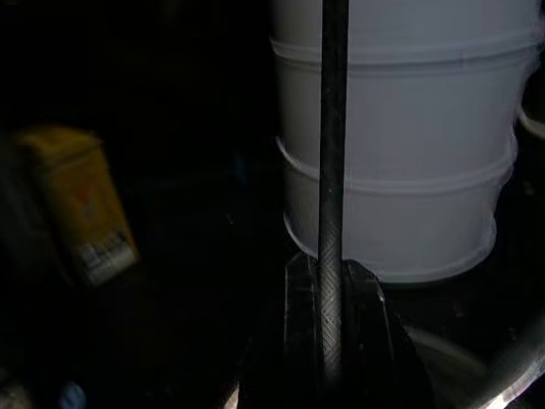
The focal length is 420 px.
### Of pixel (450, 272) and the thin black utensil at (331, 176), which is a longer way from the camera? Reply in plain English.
Of pixel (450, 272) and the thin black utensil at (331, 176), the camera is farther from pixel (450, 272).

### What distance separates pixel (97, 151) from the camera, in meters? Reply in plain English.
In camera coordinates, pixel (97, 151) has a depth of 0.385 m.

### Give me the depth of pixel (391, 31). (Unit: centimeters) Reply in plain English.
Pixel (391, 31) lies at roughly 27.5 cm from the camera.

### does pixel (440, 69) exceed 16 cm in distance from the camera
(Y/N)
Y

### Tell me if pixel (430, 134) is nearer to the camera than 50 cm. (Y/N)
Y

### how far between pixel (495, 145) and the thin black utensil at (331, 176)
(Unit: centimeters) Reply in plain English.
distance from pixel (495, 145) to the thin black utensil at (331, 176) is roughly 30.2 cm

